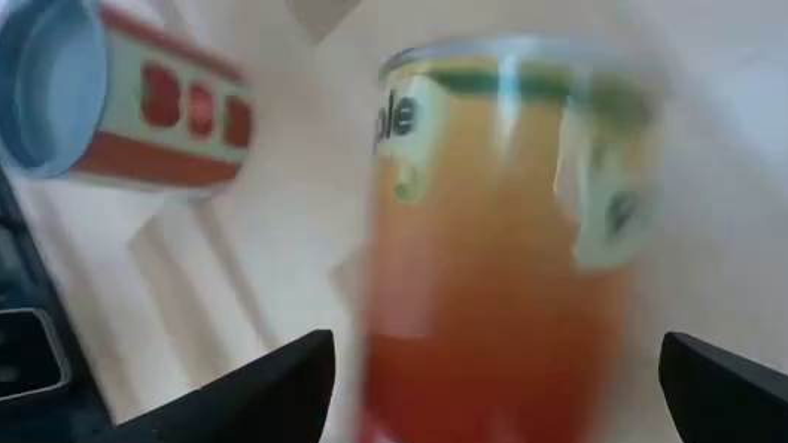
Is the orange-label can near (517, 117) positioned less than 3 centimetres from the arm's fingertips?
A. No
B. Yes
A. No
